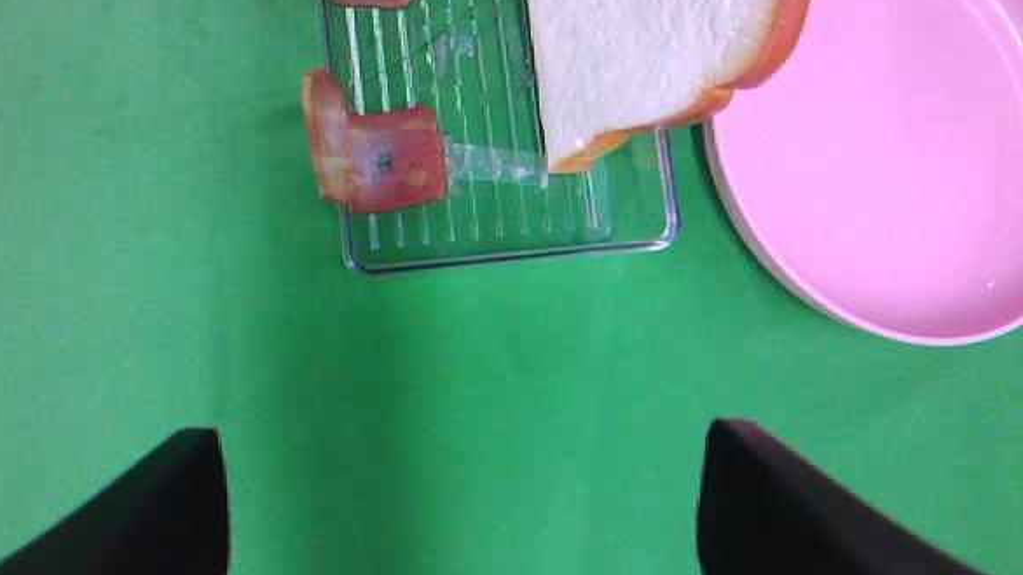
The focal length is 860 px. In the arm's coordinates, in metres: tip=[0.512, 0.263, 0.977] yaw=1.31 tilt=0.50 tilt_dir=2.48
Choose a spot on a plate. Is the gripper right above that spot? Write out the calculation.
Plate: at (870, 166)
Spot straight below the gripper: (326, 387)
Gap right in the image ≈ 0.257 m
Gap up in the image ≈ 0.106 m
Image right, in the arm's axes = (cos(yaw), sin(yaw)) = (cos(1.31), sin(1.31)) = (0.258, 0.966)
Image up, in the arm's axes = (-sin(yaw), cos(yaw)) = (-0.966, 0.258)
Move = gap right × image right + gap up × image up = 0.257 × (0.258, 0.966) + 0.106 × (-0.966, 0.258) = (-0.036, 0.276) m
Goal = tip + move = (0.512, 0.263) + (-0.036, 0.276) = (0.476, 0.539) m
Distance to move = √((-0.036)² + 0.276²) = 0.278 m
Lined up (within 0.02 m)? 0.278 ≥ 0.02, so no
